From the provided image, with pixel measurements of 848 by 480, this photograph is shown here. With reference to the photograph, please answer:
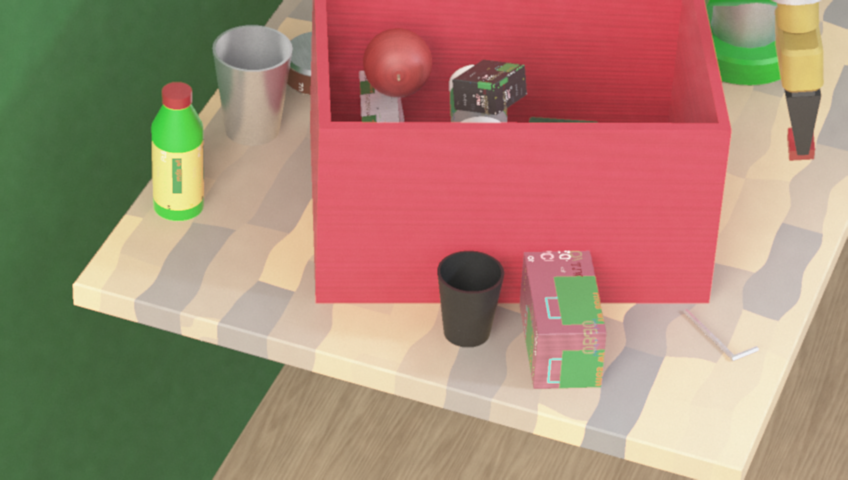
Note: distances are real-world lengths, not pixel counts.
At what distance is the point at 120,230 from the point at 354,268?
0.881 ft

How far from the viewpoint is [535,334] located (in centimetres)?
292.8

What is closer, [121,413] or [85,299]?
[85,299]

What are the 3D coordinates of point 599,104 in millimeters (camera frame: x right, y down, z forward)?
(190, -146, 3261)

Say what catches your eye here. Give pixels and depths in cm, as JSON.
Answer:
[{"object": "cup", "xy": [252, 82], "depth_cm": 317.4}, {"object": "box", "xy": [562, 320], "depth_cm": 292.6}]

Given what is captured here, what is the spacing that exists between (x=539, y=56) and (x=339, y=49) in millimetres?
214

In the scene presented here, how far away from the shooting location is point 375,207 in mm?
2967

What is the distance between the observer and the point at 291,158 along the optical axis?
10.583 feet

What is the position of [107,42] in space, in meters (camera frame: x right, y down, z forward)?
(-0.346, -0.216, 3.298)

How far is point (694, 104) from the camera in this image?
10.147 feet

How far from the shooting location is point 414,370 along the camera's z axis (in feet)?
9.738

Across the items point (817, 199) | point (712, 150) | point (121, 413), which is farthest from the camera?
point (121, 413)

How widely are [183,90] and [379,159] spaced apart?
9.93 inches

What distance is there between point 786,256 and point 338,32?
0.526m

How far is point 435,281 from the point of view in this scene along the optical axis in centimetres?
303.1

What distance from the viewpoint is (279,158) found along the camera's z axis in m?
3.225

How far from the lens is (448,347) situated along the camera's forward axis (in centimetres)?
299.7

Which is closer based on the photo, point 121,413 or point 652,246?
point 652,246
